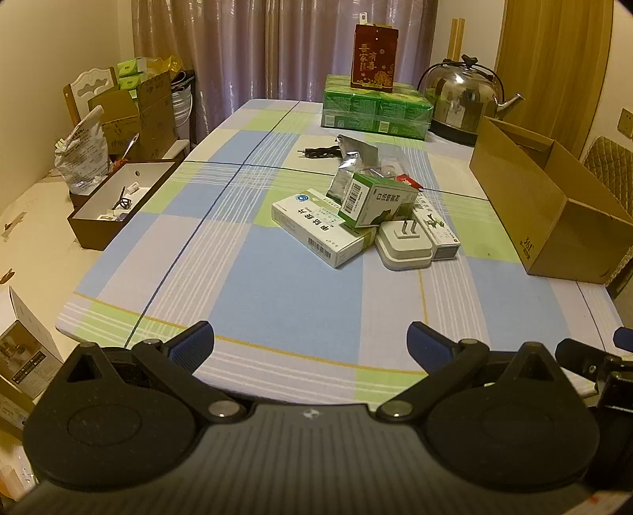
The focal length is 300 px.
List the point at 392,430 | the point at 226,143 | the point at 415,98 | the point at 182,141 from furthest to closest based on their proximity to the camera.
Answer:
the point at 182,141, the point at 415,98, the point at 226,143, the point at 392,430

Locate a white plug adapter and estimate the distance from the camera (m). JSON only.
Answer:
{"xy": [404, 244], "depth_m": 0.331}

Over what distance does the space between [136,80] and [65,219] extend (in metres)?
0.761

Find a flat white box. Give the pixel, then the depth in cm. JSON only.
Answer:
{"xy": [323, 228], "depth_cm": 34.7}

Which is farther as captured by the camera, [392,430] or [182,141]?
[182,141]

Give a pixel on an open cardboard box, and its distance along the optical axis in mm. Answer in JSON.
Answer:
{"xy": [542, 206], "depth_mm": 309}

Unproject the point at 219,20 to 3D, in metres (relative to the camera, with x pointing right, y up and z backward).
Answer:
(-0.515, 1.308, -1.220)

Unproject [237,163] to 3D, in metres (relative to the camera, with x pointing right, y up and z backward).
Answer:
(-0.137, 0.166, -0.519)

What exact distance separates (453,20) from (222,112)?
4.487 feet

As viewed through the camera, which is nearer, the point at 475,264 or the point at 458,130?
the point at 475,264

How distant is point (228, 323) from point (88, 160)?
1067 millimetres

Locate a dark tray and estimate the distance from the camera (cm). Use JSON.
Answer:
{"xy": [115, 206], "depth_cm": 82.2}

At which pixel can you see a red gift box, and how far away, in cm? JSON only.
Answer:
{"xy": [372, 60], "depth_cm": 58.3}

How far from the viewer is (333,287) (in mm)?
315

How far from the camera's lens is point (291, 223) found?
362mm

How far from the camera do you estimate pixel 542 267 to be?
0.325m

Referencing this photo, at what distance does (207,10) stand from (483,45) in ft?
4.708

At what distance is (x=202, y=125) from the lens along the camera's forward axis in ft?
5.456

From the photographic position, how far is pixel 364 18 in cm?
55.3

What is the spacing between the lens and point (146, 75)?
1087mm

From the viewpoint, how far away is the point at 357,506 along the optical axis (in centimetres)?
3.5

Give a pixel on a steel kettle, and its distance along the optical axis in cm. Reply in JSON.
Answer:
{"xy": [463, 95], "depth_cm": 62.0}

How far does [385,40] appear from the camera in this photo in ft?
1.785
